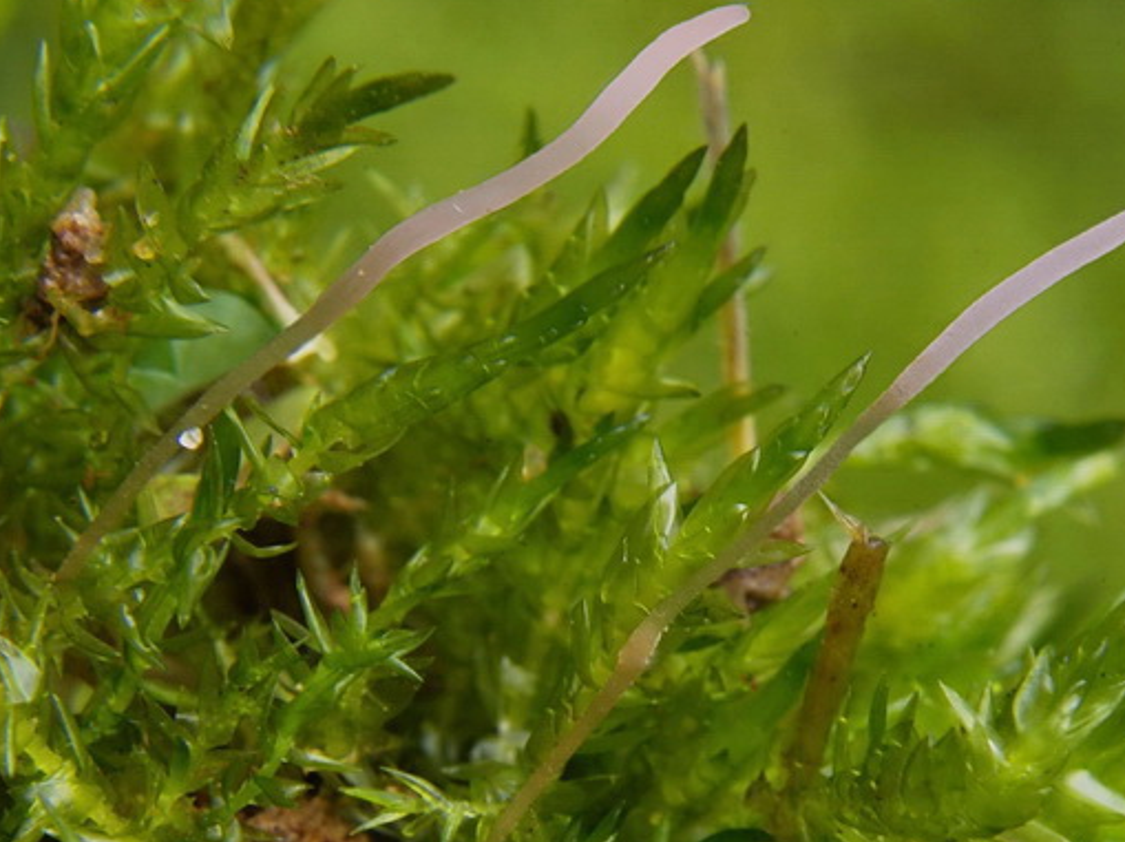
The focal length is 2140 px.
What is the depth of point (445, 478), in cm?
6.3
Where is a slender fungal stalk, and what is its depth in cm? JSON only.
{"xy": [787, 502], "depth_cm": 5.3}
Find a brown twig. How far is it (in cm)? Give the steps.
Position in the image: (728, 250)
Endpoints: (701, 51), (745, 449)
Apparent size = sqrt((745 - 701)**2 + (449 - 51)**2) = 400 px
True size ~ 1.3 cm
Distance = focal length * true size / apparent size = 2140 * 1.3 / 400 = 7.0 cm
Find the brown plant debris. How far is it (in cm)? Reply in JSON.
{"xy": [76, 257], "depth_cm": 5.9}
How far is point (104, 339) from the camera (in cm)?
5.9
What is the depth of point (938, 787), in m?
0.054
